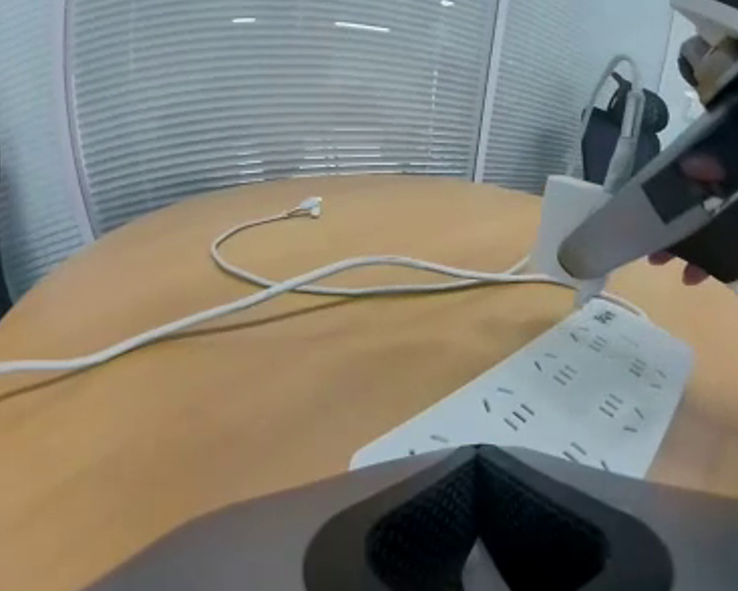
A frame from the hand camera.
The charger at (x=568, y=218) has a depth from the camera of 5.5 inches.
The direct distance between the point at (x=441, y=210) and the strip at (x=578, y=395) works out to 16.0 inches.
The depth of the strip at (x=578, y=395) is 4.9 inches.
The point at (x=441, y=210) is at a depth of 18.9 inches.
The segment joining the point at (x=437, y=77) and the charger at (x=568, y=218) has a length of 31.2 inches.
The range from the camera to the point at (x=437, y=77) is 28.0 inches.
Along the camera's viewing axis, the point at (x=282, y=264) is 12.5 inches out.
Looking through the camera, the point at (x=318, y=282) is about 10.9 inches away.
